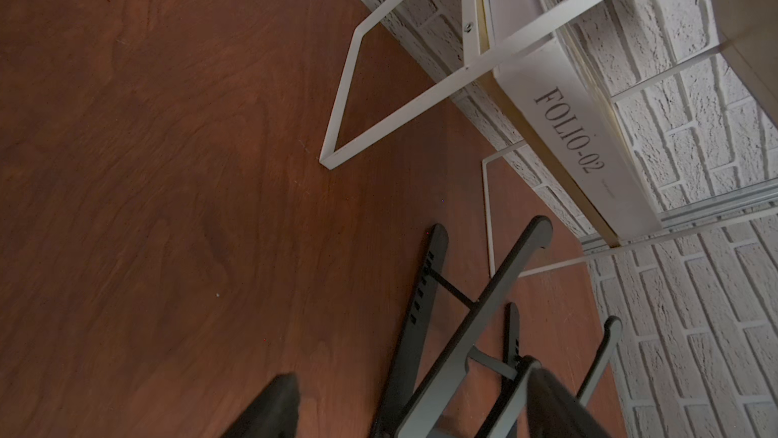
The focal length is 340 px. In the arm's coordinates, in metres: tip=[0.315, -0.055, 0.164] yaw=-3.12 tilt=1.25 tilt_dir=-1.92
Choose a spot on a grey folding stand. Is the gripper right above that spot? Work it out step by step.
Grey folding stand: at (410, 409)
Going straight down, the gripper lands at: (201, 410)
Offset right in the picture ~ 0.128 m
Offset up in the picture ~ 0.005 m
Picture right, in the arm's axes = (cos(yaw), sin(yaw)) = (cos(-3.12), sin(-3.12)) = (-1.000, -0.022)
Picture up, in the arm's axes = (-sin(yaw), cos(yaw)) = (0.022, -1.000)
Move = offset right * picture right + offset up * picture up = 0.128 * (-1.000, -0.022) + 0.005 * (0.022, -1.000) = (-0.128, -0.008) m
Goal = tip + move = (0.315, -0.055) + (-0.128, -0.008) = (0.187, -0.063) m
Distance to move = sqrt((-0.128)**2 + (-0.008)**2) = 0.128 m
Lined up (within 0.02 m)? 0.128 >= 0.02, so no
